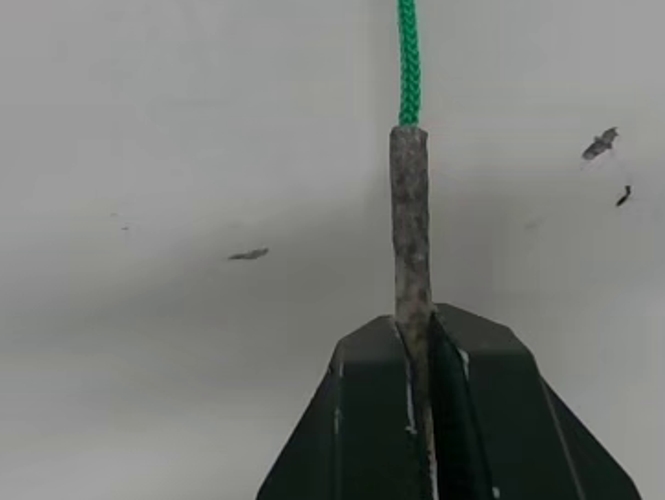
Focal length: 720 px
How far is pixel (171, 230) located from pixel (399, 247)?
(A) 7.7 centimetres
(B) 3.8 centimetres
B
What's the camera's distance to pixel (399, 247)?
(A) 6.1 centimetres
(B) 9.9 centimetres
B
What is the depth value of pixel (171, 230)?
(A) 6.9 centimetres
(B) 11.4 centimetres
B
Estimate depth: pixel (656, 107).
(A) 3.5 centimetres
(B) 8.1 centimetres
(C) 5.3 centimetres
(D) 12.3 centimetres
D
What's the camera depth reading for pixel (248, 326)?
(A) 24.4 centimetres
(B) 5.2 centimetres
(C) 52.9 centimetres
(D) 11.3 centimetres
D
